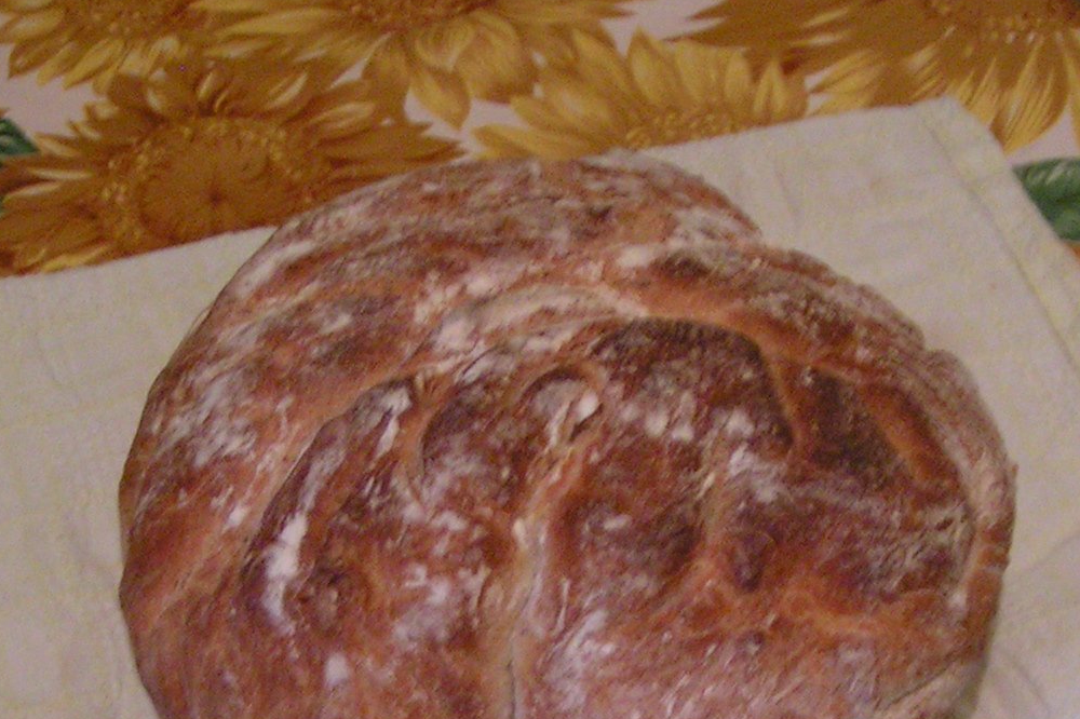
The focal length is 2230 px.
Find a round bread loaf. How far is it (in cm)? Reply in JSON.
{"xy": [561, 560], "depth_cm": 57.8}
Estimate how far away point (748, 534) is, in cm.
58.2
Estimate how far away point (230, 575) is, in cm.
60.2
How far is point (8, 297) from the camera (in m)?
0.758
